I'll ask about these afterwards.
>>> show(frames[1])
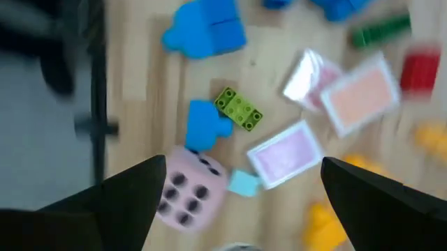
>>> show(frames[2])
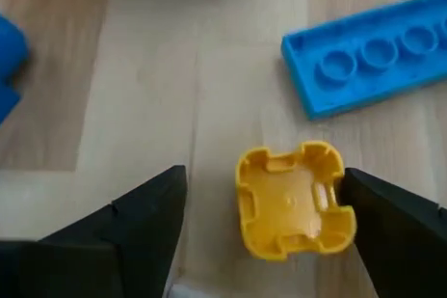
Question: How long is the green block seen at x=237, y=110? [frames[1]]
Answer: Probably 6.3 centimeters.

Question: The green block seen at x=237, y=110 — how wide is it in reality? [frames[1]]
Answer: Best guess: 3.2 centimeters.

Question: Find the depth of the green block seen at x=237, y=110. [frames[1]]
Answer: Maybe 30.0 centimeters.

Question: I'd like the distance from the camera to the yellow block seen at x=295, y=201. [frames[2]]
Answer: Looks like 10.0 centimeters.

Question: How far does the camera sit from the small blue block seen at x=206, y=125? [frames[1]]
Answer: Estimated at 29.1 centimeters.

